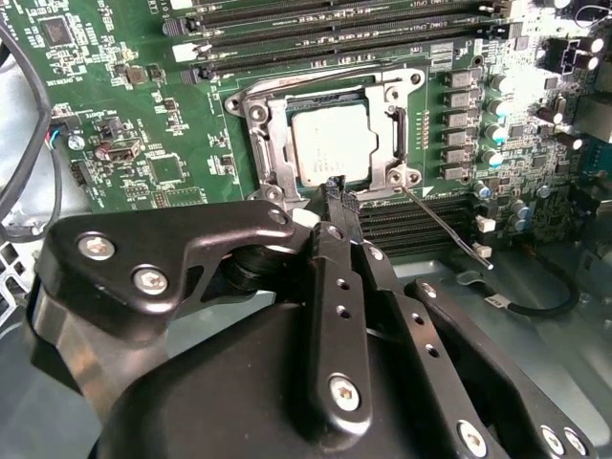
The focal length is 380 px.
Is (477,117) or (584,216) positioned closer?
(477,117)

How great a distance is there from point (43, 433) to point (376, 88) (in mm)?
236

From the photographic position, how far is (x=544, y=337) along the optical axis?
196mm

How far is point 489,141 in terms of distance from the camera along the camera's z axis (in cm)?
21.3

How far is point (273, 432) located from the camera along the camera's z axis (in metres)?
0.061

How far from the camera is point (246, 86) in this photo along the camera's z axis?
19.0 centimetres

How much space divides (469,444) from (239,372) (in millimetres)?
41

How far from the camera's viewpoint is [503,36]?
0.555 ft

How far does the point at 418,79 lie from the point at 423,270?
0.403 feet

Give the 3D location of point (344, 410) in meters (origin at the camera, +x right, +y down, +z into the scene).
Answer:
(0.007, 0.030, 0.062)

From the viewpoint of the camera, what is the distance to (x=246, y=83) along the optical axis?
0.190 metres

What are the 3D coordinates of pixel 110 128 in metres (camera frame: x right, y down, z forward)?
(-0.100, -0.051, 0.193)

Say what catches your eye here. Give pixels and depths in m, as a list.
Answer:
- cpu cover (395, 130): 0.201 m
- thin lever (445, 224): 0.226 m
- green board (162, 124): 0.198 m

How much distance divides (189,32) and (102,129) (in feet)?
0.231

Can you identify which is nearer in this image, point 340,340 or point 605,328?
point 340,340

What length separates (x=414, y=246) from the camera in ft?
0.812

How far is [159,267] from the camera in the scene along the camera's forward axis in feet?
0.247

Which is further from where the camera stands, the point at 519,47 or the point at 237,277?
the point at 519,47
